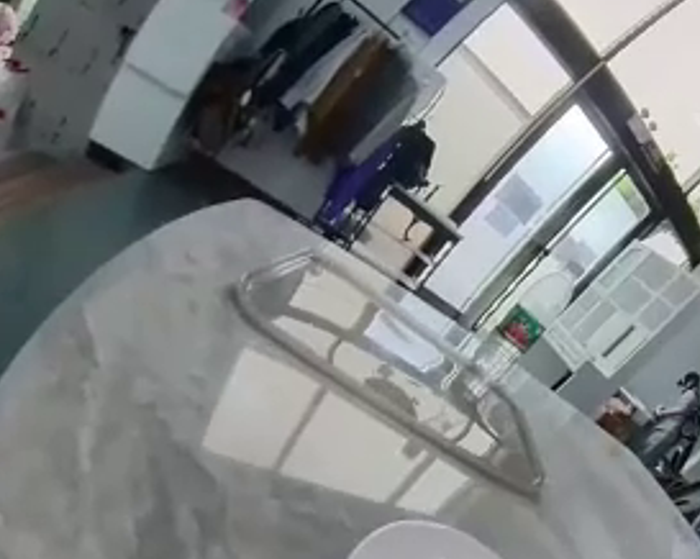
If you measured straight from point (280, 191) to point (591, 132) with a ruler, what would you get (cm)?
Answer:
267.7 cm
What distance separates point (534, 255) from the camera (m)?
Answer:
3.559 m
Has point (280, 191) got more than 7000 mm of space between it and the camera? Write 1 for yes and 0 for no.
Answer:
0
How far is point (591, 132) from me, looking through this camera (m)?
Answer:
3.234 m
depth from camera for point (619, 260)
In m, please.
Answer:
3.103 m
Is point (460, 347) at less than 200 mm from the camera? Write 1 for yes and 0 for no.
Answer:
0
